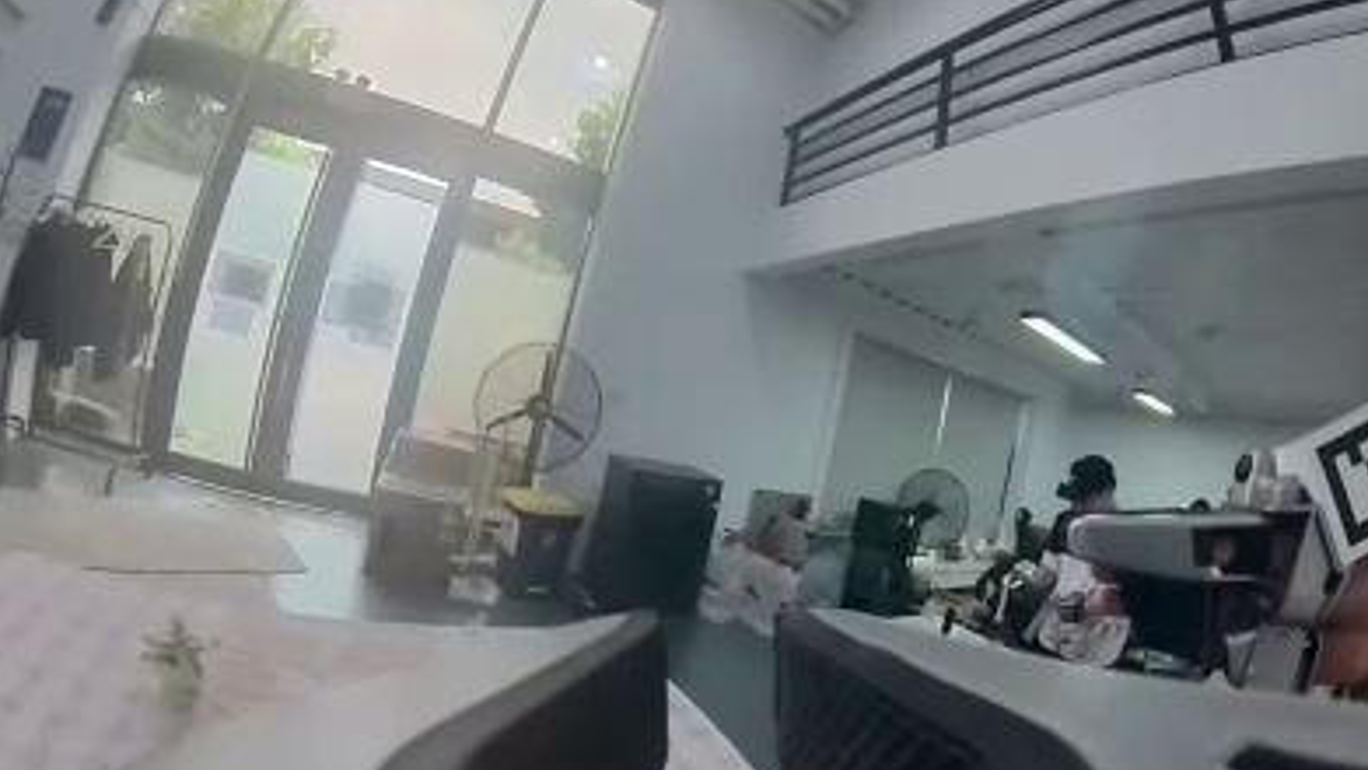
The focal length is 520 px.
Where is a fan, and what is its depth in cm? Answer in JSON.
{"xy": [533, 393], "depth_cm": 306.7}
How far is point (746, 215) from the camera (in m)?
3.997
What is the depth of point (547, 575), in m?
2.726
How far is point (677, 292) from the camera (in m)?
3.726
